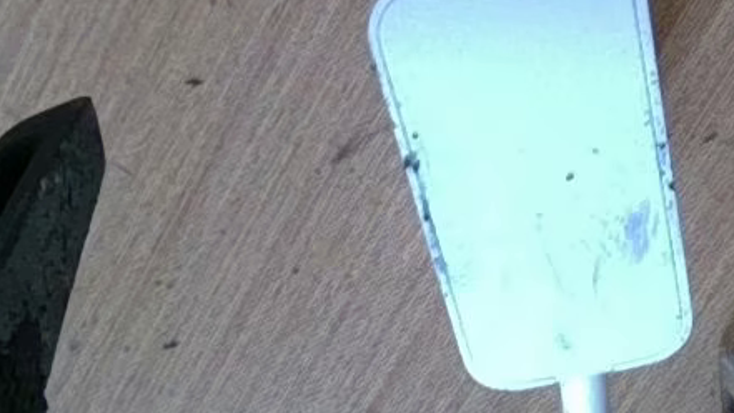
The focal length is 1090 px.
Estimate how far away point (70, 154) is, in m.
0.108
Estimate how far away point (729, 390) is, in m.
0.175
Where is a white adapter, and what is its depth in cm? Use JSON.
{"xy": [511, 42], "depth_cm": 10.8}
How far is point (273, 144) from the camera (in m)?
0.173
